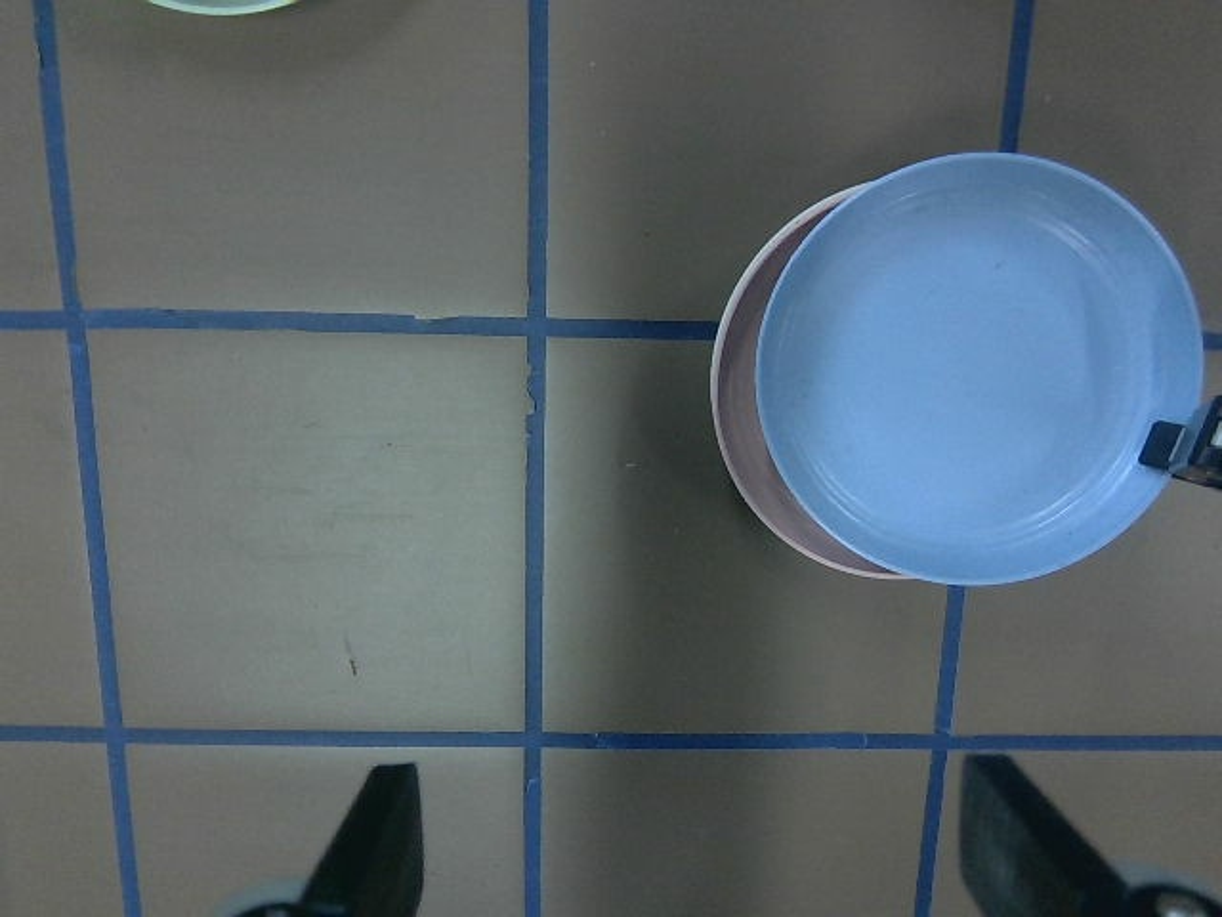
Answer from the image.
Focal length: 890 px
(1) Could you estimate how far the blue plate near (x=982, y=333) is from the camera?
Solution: ~17.2 inches.
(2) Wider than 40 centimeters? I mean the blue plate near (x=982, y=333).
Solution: No.
